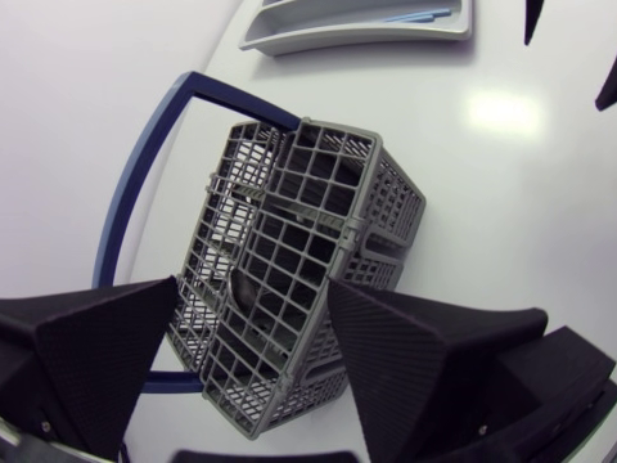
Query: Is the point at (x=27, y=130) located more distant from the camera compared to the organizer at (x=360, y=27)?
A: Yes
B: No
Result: A: Yes
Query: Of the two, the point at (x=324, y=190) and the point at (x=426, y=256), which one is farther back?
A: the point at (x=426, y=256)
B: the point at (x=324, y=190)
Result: A: the point at (x=426, y=256)
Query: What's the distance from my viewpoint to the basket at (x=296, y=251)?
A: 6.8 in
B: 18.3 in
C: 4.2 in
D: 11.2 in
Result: A: 6.8 in
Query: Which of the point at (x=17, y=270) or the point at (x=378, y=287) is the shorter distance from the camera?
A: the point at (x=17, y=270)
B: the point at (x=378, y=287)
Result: B: the point at (x=378, y=287)
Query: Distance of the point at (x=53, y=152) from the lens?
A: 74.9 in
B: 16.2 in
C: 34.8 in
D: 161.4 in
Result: B: 16.2 in
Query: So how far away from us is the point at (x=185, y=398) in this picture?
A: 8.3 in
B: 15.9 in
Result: B: 15.9 in
